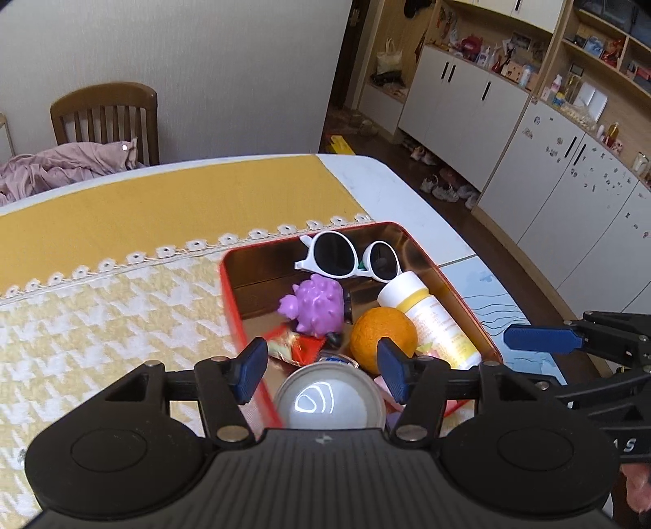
Operator: Estimate how far from the lens pixel (243, 150) is. Answer in centimeters. A rough figure will do. Answer in a sentence.
Robot: The depth is 115 centimeters.
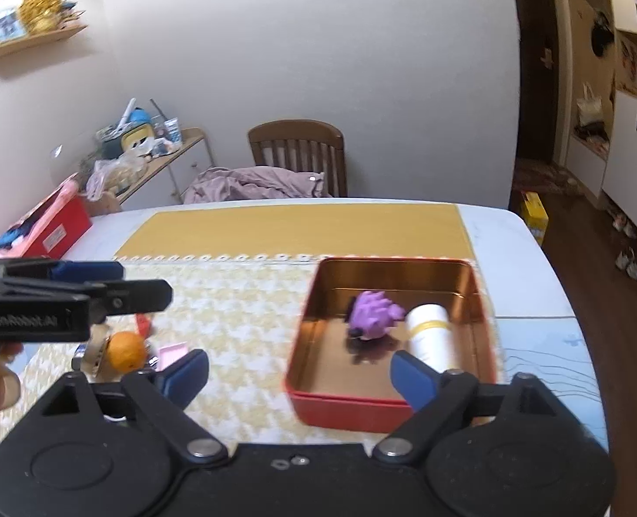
Operator: Estimate how far from the lens pixel (172, 141) is. Answer in centimeters. A rough figure will do. Answer in a sentence.
Robot: The depth is 113 centimeters.
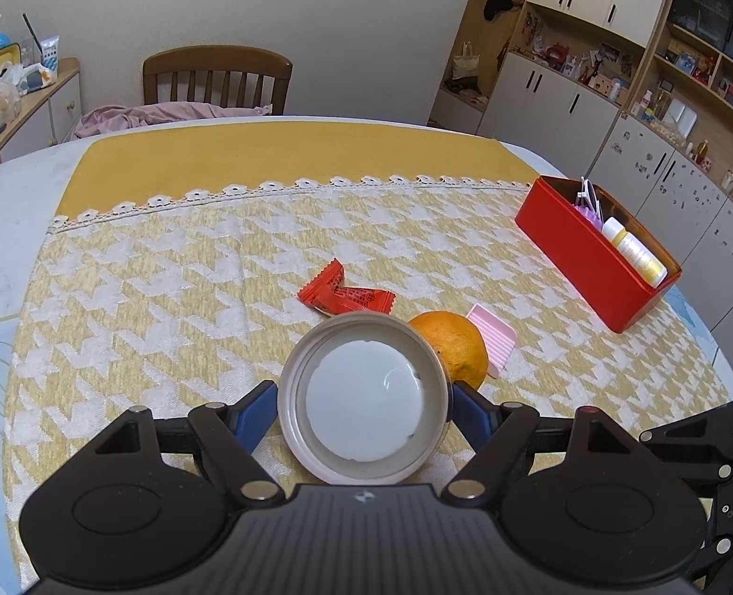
Operator: Estimate how far from the lens pixel (563, 380) is. Answer in centimeters. A rough figure will do. Answer in a sentence.
Robot: The depth is 23 centimeters.
